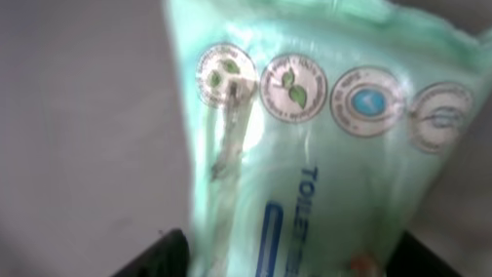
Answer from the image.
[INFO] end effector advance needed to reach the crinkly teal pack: 0.8 centimetres.
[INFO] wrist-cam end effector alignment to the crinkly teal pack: 1.3 centimetres to the right, 4.8 centimetres up.
